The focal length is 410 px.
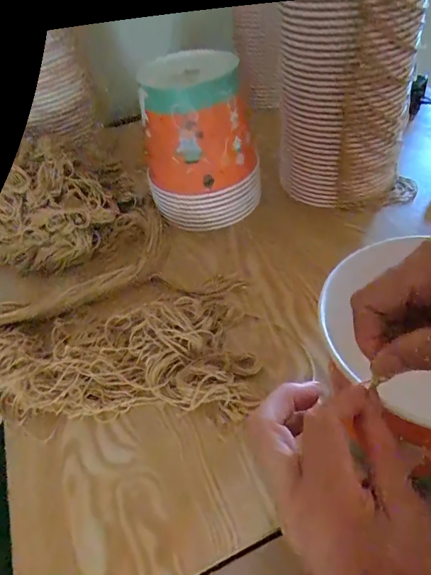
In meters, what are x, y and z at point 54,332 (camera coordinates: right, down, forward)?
(-0.182, 0.051, 0.464)

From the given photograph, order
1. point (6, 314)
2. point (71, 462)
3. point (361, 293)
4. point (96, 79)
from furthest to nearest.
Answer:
point (96, 79), point (6, 314), point (71, 462), point (361, 293)

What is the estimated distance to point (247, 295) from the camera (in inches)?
19.06

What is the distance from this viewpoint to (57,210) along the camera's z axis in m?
0.543

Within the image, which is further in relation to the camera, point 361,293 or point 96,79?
point 96,79

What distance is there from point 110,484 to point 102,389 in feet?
0.305

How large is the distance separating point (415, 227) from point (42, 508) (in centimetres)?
54.3

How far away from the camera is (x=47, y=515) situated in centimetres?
33.9

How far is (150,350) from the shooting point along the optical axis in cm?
43.1

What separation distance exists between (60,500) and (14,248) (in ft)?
1.179

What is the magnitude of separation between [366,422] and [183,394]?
8.24 inches

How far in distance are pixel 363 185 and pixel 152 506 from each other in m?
0.462

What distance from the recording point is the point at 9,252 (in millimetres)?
577

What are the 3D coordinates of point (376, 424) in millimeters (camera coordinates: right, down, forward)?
(89, 76, 228)

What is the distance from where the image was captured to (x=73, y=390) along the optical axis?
1.347 feet

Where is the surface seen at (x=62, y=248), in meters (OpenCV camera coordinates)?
(-0.207, -0.053, 0.556)

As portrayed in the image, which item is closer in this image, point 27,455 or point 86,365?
point 27,455

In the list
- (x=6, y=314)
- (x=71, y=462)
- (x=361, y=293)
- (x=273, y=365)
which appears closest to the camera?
(x=361, y=293)

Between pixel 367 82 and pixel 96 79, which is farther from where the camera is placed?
pixel 96 79

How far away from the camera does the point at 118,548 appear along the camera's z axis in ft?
1.050

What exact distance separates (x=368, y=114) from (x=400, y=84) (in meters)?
0.047

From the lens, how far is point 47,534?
331 millimetres

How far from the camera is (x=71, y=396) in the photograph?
40.9 cm
